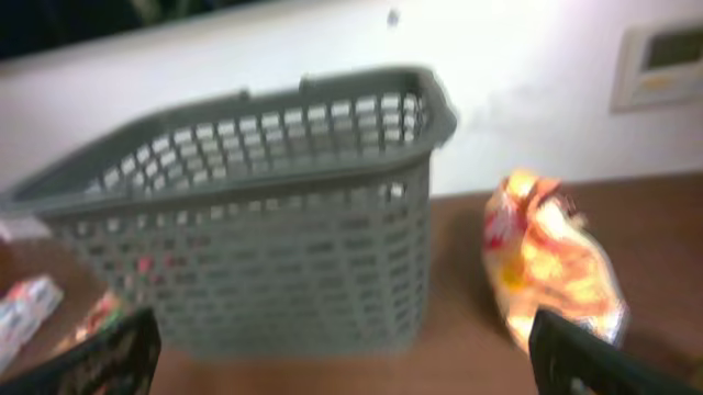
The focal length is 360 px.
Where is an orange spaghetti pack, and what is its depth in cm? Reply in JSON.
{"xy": [545, 261], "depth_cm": 32.9}
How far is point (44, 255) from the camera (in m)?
0.806
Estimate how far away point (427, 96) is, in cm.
34.6
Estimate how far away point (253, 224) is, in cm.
30.4
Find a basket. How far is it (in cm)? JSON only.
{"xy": [240, 209], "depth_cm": 29.3}
